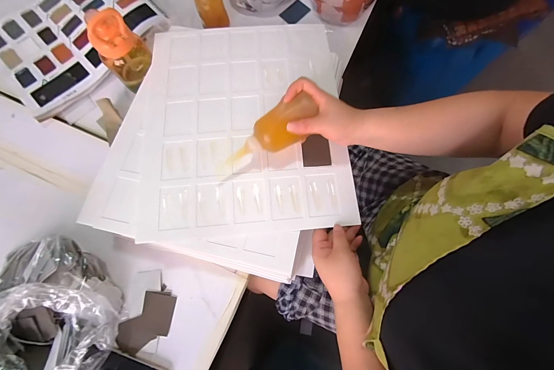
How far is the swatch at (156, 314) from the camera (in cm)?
49.5
